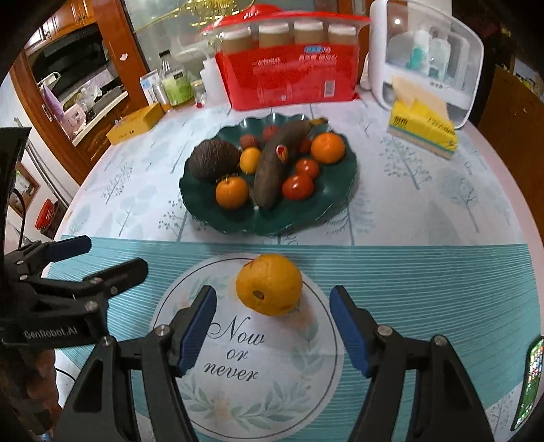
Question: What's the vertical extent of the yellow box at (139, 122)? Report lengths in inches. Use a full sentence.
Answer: The yellow box at (139, 122) stands 1.9 in high.

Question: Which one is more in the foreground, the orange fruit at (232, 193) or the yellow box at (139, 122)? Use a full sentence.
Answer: Measured from the camera, the closer of the orange fruit at (232, 193) and the yellow box at (139, 122) is the orange fruit.

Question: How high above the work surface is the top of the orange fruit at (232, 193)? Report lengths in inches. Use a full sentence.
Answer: Measured up from the work surface, the highest point of the orange fruit at (232, 193) is at 1.5 in.

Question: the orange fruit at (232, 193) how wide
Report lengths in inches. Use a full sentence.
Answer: For the orange fruit at (232, 193), the width is 1.5 in.

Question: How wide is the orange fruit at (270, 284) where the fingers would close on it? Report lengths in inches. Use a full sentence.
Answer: The true width of the orange fruit at (270, 284) is 2.1 in.

